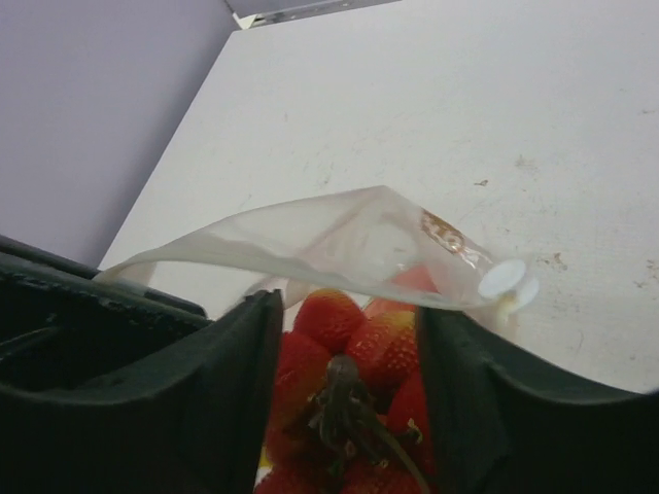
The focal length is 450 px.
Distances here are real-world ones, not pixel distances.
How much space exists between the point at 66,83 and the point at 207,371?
59.5 centimetres

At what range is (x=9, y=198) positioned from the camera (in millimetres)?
515

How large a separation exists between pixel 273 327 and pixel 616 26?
45.0cm

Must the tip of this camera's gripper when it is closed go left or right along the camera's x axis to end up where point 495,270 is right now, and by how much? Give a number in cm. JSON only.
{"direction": "right", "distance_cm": 11.9}

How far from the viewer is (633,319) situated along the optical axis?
10.98 inches

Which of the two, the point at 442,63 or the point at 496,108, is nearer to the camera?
the point at 496,108

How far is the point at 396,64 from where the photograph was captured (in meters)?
0.511

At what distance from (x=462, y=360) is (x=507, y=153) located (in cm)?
33.7

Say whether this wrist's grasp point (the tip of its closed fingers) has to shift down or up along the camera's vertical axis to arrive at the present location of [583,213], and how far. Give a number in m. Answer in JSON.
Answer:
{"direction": "up", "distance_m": 0.044}

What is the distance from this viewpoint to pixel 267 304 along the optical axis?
136mm

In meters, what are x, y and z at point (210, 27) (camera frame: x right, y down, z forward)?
(-0.189, -0.352, 0.723)

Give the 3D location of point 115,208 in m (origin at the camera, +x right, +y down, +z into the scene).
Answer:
(-0.287, -0.052, 0.618)

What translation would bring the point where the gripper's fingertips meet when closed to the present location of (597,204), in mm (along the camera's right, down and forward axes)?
(198, -51, 177)

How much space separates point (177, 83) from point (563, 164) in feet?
1.846

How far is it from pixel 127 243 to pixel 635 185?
1.788 feet

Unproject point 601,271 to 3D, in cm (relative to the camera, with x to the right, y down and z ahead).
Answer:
(19.2, 1.7, 30.3)

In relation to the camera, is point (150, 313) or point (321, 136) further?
point (321, 136)

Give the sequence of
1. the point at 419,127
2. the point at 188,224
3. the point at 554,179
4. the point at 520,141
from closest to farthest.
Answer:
1. the point at 554,179
2. the point at 520,141
3. the point at 419,127
4. the point at 188,224

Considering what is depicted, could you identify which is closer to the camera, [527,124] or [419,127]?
[527,124]

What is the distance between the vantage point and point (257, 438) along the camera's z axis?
12.3 cm

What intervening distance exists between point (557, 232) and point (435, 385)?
25.8cm

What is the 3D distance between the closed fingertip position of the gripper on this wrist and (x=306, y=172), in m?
0.355

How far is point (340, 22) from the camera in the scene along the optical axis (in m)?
0.606

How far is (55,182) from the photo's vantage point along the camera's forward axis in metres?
0.552

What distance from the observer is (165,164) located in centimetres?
62.3

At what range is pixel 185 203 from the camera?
55.9 cm

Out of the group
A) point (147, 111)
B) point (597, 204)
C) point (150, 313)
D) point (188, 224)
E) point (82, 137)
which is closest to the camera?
point (150, 313)
